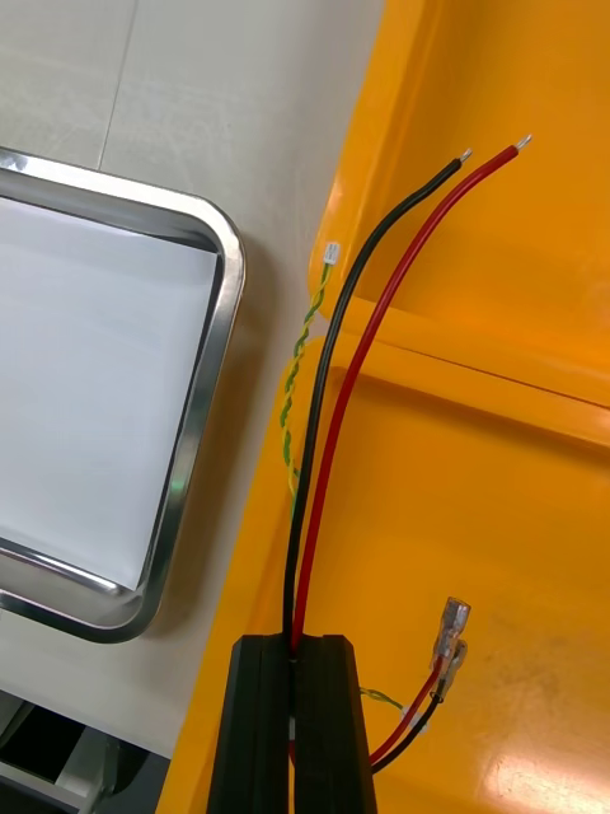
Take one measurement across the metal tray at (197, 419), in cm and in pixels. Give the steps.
Real size ~ 25.7 cm
Opposite edges: (122, 178), (122, 641)
Size in pixels = 641 - 178 = 463 px
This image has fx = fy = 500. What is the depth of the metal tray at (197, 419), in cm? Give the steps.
Depth = focal length * real size / size in pixels = 500 * 25.7 / 463 = 27.8 cm
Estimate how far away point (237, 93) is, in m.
0.28
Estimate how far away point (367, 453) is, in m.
0.29
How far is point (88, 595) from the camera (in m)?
0.31
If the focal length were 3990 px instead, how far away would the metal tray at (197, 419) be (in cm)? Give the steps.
Depth = focal length * real size / size in pixels = 3990 * 25.7 / 463 = 221.5 cm
